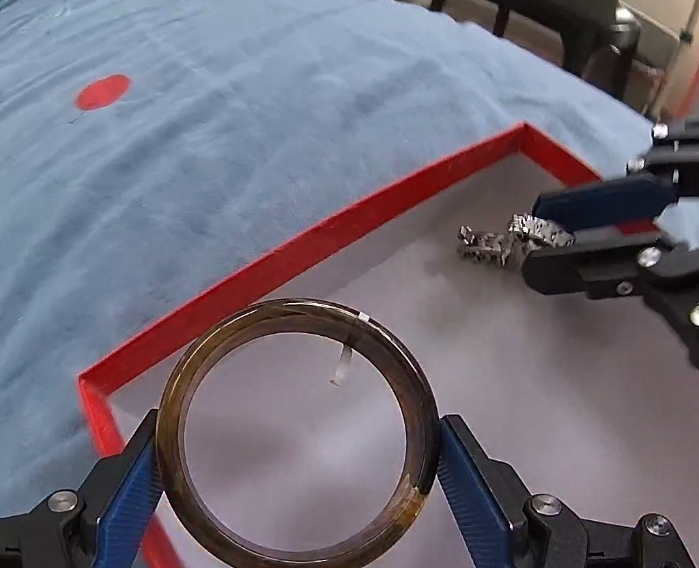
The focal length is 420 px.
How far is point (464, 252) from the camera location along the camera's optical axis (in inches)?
6.76

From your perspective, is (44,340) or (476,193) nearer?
(44,340)

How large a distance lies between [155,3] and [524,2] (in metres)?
0.723

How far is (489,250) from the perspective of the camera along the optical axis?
16.9 cm

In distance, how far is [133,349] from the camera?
12.7 cm

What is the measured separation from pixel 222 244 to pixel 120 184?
0.075 meters

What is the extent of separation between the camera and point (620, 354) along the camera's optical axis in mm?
152

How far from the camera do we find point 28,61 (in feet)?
0.993

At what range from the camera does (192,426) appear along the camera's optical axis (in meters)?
0.125

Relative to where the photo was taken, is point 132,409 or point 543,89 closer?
point 132,409

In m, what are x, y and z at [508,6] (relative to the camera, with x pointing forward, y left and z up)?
(0.720, -0.359, 0.599)

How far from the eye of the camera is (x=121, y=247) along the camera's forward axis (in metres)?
0.168

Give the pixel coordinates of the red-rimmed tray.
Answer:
(231,285)

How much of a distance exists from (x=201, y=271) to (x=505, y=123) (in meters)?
0.186

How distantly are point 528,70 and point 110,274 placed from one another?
320mm

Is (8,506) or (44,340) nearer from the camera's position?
(8,506)

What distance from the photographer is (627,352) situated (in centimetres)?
15.2

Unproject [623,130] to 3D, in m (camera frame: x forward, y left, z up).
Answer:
(0.244, -0.201, 0.112)

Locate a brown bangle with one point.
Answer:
[295,439]
